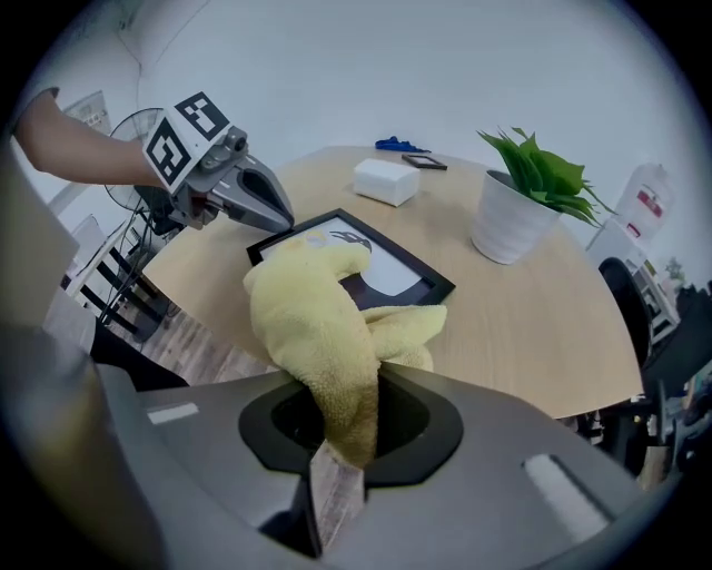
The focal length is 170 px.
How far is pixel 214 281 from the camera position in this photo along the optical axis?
18.0 cm

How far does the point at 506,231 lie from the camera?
150 mm

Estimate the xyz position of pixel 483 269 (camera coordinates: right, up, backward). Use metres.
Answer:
(0.158, 0.013, -0.180)

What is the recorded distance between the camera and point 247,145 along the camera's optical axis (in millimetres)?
149

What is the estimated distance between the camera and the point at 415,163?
1.551 feet

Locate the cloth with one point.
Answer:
[317,316]

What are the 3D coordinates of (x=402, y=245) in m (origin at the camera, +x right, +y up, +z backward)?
(0.059, 0.046, -0.211)

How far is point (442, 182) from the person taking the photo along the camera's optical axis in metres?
0.382

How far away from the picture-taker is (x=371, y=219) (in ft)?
0.831

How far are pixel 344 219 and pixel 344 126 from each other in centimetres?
85.1

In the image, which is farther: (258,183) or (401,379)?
(258,183)

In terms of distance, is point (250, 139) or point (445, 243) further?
point (250, 139)

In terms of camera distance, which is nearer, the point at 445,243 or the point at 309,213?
the point at 445,243

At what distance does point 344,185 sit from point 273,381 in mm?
395

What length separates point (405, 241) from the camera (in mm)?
217

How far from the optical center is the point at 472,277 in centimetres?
17.3

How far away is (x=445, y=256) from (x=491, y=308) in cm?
8.3

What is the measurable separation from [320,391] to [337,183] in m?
0.416
